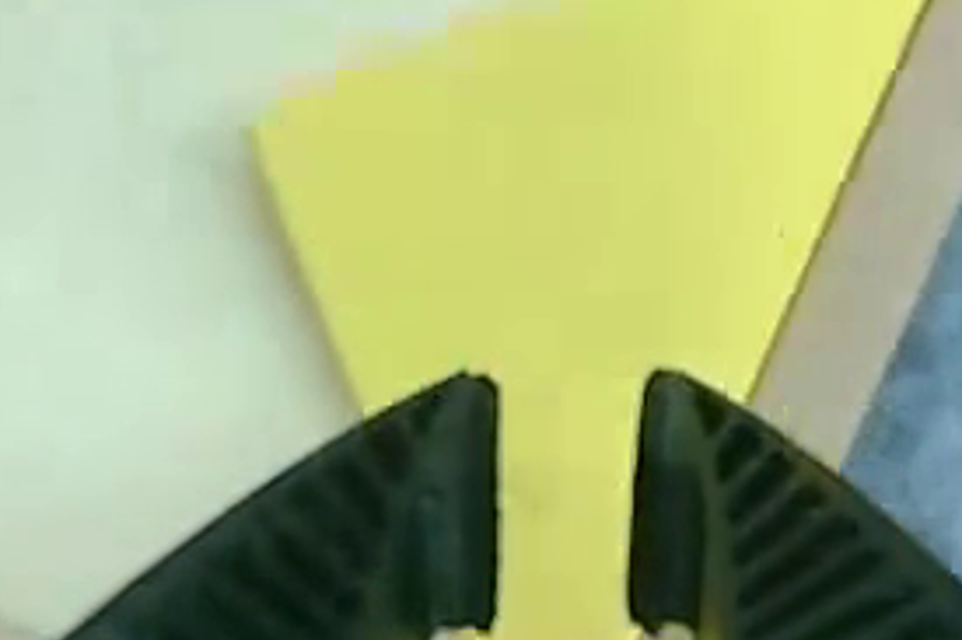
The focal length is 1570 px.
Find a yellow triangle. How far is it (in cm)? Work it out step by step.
Position in the image: (564, 197)
Endpoints: (285, 106), (777, 326)
Span in pixels = sqrt((777 - 285)^2 + (326 - 106)^2) = 539 px
Actual span ≈ 4.5 cm
Distance from the camera = focal length * actual span / span in pixels = 1570 * 4.5 / 539 = 13.1 cm
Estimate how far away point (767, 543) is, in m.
0.10
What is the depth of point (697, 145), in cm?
13.2
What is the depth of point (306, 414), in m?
0.14
